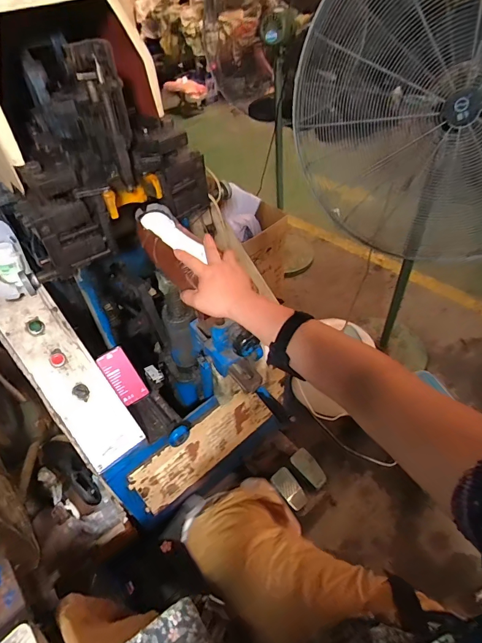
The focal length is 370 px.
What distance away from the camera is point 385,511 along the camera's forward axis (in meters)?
1.277

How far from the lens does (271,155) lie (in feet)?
6.413

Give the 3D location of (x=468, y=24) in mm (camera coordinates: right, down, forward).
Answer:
(418, -547, 679)

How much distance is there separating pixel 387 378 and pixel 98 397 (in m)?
0.692

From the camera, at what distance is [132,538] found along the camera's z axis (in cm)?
103.4

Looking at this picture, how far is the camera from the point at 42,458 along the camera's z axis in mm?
1097

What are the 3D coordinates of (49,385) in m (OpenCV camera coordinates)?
(-0.431, 0.144, 0.830)

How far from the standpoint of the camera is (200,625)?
56.0 cm

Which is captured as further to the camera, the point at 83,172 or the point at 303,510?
the point at 303,510

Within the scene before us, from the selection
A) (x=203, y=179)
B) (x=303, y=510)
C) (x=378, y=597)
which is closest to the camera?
(x=378, y=597)

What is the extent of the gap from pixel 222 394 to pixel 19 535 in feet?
1.683

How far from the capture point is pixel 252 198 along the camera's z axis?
56.15 inches

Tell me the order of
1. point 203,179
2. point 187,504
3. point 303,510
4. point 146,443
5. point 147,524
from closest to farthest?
point 203,179 < point 146,443 < point 147,524 < point 187,504 < point 303,510

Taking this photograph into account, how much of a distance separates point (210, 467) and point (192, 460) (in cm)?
12.3

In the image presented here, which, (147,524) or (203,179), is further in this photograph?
(147,524)

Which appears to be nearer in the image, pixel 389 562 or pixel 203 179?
pixel 203 179

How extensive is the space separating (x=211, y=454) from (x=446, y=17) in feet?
3.958

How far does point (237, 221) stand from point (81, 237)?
0.876m

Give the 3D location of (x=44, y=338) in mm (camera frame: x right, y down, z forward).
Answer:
(-449, 39, 843)

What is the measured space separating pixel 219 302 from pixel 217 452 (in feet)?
2.508

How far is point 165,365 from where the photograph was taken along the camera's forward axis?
1080 mm

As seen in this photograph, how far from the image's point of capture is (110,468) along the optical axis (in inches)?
33.62

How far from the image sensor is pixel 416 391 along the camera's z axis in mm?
384
